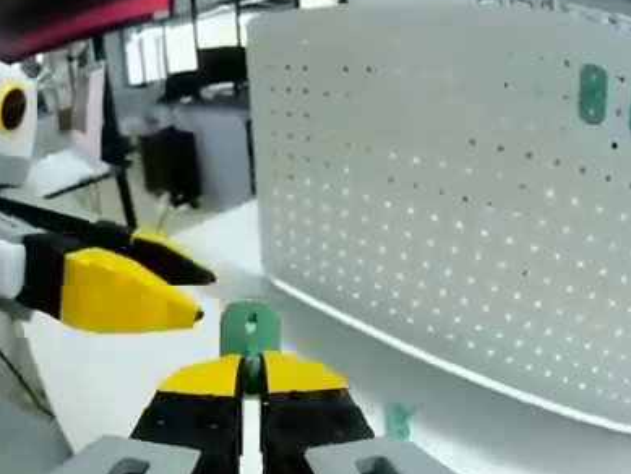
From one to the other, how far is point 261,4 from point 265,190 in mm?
4216

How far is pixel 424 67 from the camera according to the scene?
25.8cm

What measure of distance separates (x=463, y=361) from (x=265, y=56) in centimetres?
41.7

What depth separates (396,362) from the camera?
384mm

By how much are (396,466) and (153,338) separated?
41.9 centimetres

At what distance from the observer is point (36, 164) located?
71.5cm

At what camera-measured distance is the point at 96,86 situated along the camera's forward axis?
0.612 metres

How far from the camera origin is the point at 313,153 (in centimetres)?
37.0

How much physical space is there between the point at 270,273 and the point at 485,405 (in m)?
0.354

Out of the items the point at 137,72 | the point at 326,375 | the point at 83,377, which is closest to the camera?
the point at 326,375

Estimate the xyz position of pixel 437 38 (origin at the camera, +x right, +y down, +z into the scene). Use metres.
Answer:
(0.108, -0.157, 0.238)

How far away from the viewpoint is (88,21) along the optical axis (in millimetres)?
478

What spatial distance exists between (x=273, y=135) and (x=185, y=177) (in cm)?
238.7

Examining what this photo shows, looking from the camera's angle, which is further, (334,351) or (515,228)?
(334,351)

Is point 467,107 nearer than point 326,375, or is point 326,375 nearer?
point 326,375

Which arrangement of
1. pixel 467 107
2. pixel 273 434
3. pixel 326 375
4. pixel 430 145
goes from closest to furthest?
pixel 273 434
pixel 326 375
pixel 467 107
pixel 430 145

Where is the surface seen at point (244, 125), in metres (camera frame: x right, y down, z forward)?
(-0.468, -0.744, 2.184)

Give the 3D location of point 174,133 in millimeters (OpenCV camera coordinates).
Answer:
(-1072, -785, 2392)

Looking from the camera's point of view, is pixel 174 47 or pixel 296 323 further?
pixel 174 47

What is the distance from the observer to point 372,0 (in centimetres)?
222.4

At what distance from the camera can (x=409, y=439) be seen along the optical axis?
0.295 metres

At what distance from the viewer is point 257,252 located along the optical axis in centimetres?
58.6

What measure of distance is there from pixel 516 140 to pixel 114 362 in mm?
480
